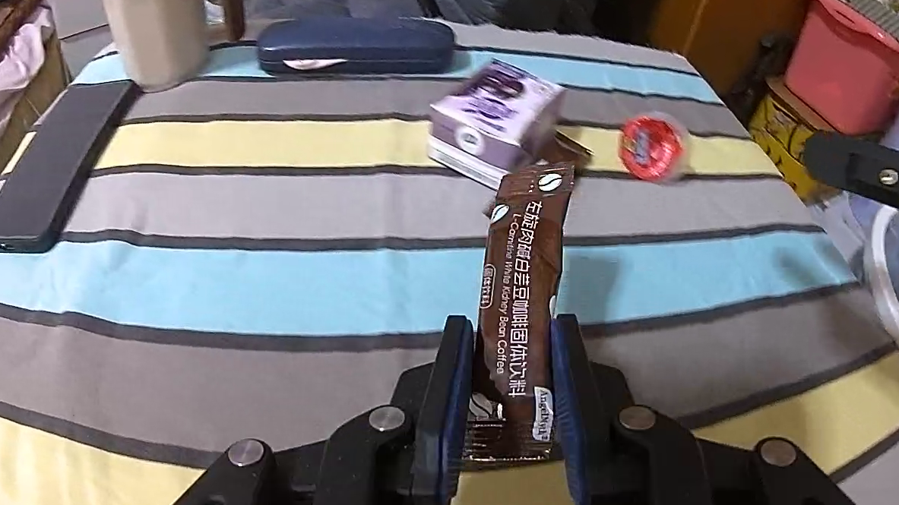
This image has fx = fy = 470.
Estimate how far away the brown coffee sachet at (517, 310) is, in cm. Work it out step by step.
True size ≈ 1.9 cm
Endpoints: (479, 307), (551, 313)
Size in pixels = √((551 - 479)² + (313 - 307)²) = 72 px
Distance from the camera = focal length · true size / size in pixels = 470 · 1.9 / 72 = 12.4 cm
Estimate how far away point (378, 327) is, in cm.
17.7
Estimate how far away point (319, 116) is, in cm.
26.8
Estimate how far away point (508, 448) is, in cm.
10.0
